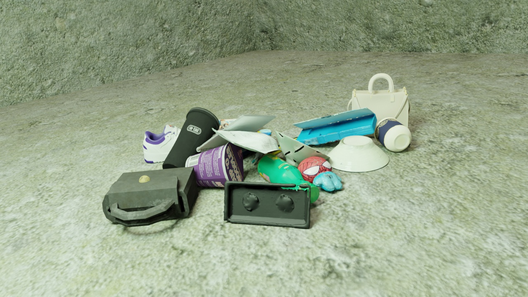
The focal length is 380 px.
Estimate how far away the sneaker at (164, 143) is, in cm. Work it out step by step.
Edges: (164, 127), (164, 161)
True size parallel to the image plane ≈ 11.0 cm
Apparent size = 161 - 127 = 34 px
Depth = focal length · true size / apparent size = 380 · 11.0 / 34 = 122.9 cm
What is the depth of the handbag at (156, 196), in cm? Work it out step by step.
Edges: (102, 203), (198, 194)
True size parallel to the image plane ≈ 22.2 cm
Apparent size = √((198 - 102)² + (203 - 194)²) = 96 px
Depth = focal length · true size / apparent size = 380 · 22.2 / 96 = 87.9 cm
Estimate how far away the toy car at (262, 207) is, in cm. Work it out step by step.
Edges: (224, 202), (310, 206)
True size parallel to the image plane ≈ 19.0 cm
Apparent size = √((310 - 224)² + (206 - 202)²) = 86 px
Depth = focal length · true size / apparent size = 380 · 19.0 / 86 = 84.0 cm
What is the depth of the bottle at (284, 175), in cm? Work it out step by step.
Edges: (259, 161), (319, 195)
True size parallel to the image plane ≈ 16.9 cm
Apparent size = √((319 - 259)² + (195 - 161)²) = 69 px
Depth = focal length · true size / apparent size = 380 · 16.9 / 69 = 93.1 cm
